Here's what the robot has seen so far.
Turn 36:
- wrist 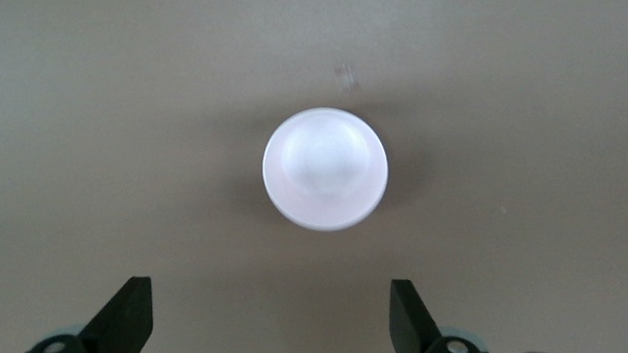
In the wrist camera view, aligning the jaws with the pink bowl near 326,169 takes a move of 40 mm to the right and 3 mm up.
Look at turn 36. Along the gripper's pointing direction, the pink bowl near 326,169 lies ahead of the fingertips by 265 mm.
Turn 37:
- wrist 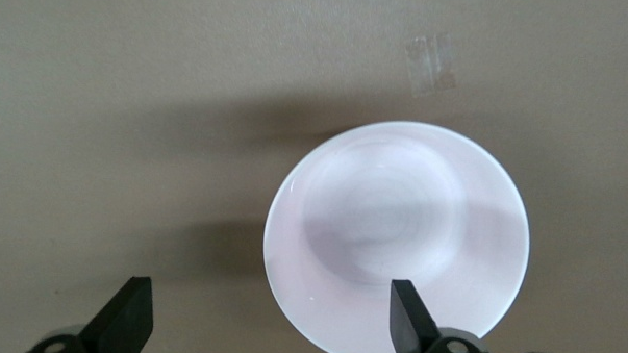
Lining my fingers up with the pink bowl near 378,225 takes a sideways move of 56 mm to the right.
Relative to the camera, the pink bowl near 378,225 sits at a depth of 227 mm.
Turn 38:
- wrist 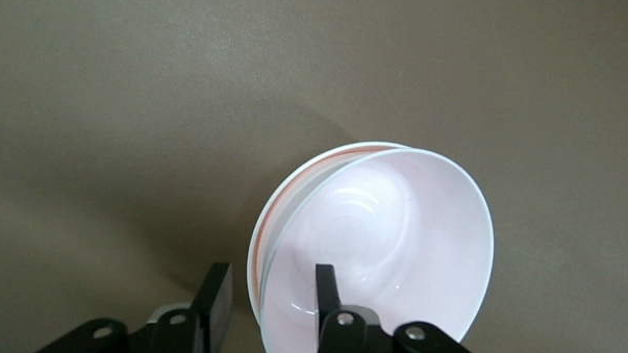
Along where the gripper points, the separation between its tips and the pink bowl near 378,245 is 63 mm.
